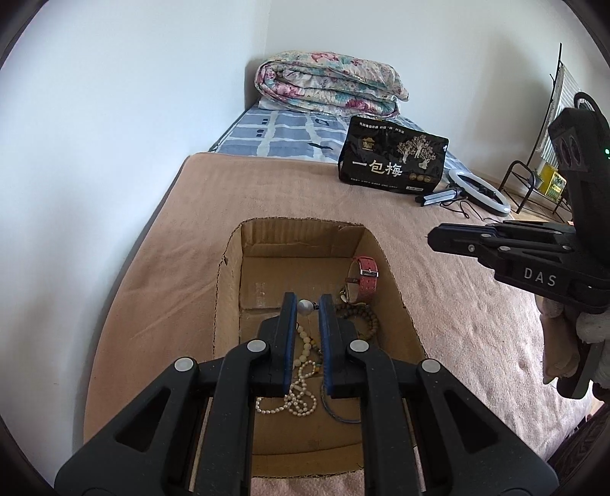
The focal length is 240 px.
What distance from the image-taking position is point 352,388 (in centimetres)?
6.4

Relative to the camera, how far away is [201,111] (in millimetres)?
494

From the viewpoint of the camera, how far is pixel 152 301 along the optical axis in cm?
23.5

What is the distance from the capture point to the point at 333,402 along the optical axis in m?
0.185

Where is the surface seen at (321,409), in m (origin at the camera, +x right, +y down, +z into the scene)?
(0.015, 0.158, 0.179)

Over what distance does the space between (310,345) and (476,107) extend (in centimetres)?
208.3

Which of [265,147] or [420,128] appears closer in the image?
[265,147]

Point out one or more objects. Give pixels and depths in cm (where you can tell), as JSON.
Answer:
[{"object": "watch", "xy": [362, 281], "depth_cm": 23.3}, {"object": "cream bead bracelet", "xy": [305, 343]}, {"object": "open cardboard box", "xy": [229, 290], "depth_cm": 23.0}, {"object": "folded floral quilt", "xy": [328, 82], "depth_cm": 89.9}, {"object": "brown bead bracelet", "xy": [362, 317]}, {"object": "tan blanket", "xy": [458, 305], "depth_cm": 28.9}]

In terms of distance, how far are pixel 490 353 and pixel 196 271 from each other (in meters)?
0.426

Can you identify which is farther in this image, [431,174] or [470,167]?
[470,167]

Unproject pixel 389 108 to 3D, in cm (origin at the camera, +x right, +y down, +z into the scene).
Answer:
(41.5, -66.0, 98.8)

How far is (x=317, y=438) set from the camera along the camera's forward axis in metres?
0.158

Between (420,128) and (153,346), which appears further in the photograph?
(420,128)

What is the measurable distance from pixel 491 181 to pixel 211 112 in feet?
7.773

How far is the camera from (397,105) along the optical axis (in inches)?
37.88

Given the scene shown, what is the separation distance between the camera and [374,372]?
0.209 ft

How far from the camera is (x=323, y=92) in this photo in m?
0.929

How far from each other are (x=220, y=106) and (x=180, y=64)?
0.322m
